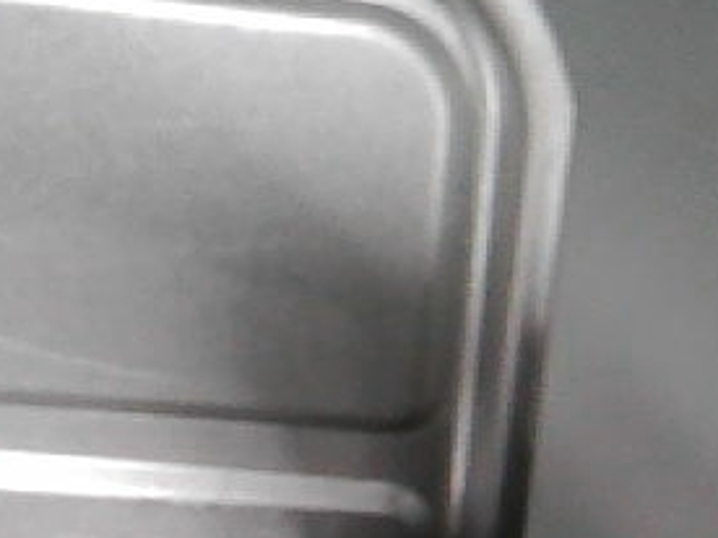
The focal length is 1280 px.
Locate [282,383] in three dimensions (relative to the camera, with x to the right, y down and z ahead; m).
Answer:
(-0.007, 0.011, 0.121)

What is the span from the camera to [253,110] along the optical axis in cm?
11.4

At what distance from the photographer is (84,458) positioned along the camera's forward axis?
127mm

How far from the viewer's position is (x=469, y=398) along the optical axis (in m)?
0.114

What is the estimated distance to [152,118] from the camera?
116mm

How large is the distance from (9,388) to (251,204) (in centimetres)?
3.1

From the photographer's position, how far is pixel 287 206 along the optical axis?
116 millimetres

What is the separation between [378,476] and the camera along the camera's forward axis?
12.0cm

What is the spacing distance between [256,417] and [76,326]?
0.019 m

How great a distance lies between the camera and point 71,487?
128 mm

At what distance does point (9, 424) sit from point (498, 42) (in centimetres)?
6.1

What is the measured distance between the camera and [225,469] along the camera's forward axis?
126 millimetres

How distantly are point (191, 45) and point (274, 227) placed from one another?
1.7 cm

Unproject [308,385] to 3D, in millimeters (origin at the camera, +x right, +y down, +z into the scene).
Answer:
(-5, 11, 120)

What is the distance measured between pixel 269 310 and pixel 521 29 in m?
0.035

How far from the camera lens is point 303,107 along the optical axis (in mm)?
114

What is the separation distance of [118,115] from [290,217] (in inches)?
0.68

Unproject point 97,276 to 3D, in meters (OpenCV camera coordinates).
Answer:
(-0.024, 0.001, 0.120)
